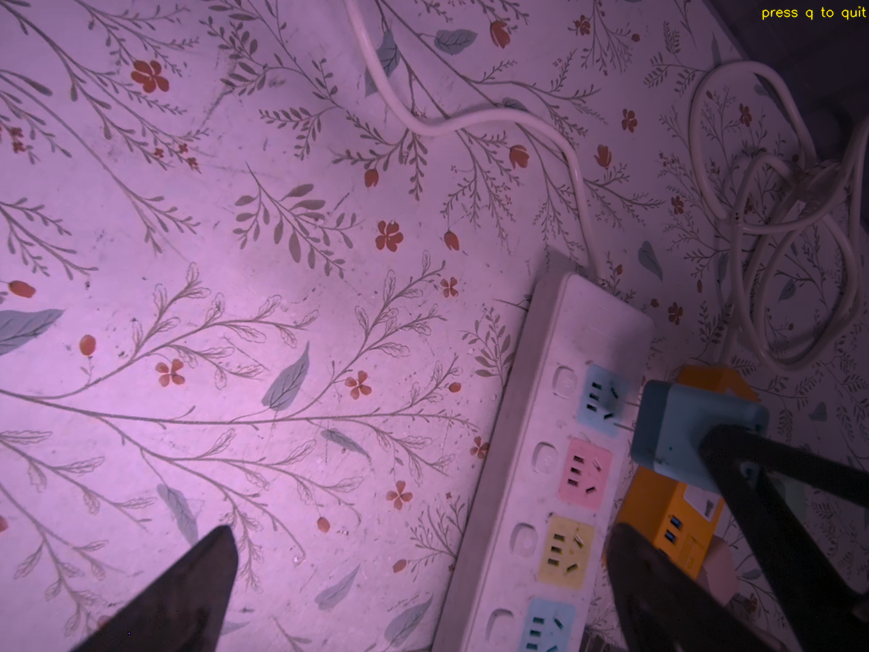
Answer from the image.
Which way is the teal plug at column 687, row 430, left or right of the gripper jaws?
Right, as far as I can tell.

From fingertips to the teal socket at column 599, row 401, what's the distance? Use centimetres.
Close to 16.9 centimeters.

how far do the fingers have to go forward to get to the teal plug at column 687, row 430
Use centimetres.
7.3 centimeters forward.

